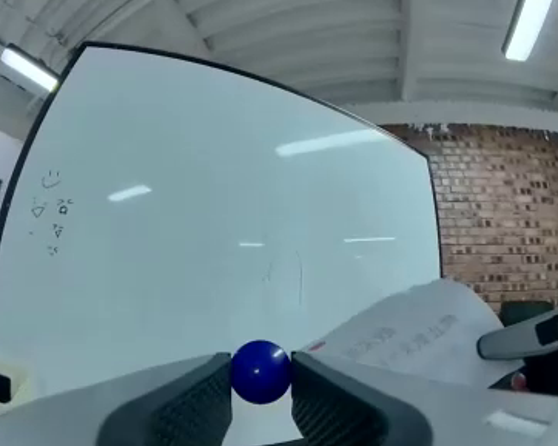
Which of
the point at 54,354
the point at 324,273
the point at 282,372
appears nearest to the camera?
the point at 282,372

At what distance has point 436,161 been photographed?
152.3 cm

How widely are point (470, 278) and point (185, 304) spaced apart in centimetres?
167.6

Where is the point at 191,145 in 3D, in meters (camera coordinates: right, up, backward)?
(-0.174, 0.159, -0.442)

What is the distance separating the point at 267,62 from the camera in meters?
1.745

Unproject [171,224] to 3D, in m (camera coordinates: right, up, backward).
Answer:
(-0.191, -0.001, -0.389)

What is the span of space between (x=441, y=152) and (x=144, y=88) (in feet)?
6.131

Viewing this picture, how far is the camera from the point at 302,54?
1657 millimetres

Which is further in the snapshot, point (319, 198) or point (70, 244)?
point (319, 198)

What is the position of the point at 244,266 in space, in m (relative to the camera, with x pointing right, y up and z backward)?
(-0.065, -0.082, -0.429)

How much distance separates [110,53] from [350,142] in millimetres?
668

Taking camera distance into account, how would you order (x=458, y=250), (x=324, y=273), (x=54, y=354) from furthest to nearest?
(x=458, y=250) → (x=324, y=273) → (x=54, y=354)

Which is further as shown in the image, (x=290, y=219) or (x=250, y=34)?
(x=250, y=34)

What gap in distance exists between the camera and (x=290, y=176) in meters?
0.523

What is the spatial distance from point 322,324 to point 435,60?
6.952 ft

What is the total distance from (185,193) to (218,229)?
91mm

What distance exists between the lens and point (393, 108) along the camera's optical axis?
1.739 metres

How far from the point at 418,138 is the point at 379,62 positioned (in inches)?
27.25

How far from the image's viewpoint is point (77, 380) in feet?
0.819

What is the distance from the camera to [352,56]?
1626mm

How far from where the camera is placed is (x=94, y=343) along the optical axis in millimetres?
282

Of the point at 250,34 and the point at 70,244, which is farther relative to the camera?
the point at 250,34

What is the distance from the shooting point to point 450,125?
154.9 centimetres
